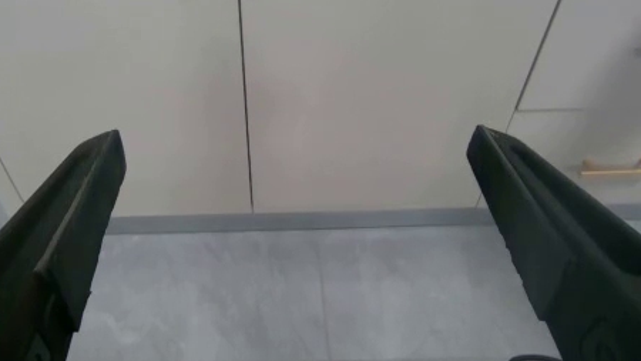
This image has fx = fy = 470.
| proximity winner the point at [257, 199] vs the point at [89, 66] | The point at [89, 66]. |
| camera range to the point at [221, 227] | 940 mm. |
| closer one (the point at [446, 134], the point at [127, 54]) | The point at [127, 54]. |
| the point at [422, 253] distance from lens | 950 mm. |
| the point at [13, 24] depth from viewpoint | 527 mm. |
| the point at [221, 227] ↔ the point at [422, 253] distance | 411 mm. |
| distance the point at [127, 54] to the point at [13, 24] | 144 mm. |
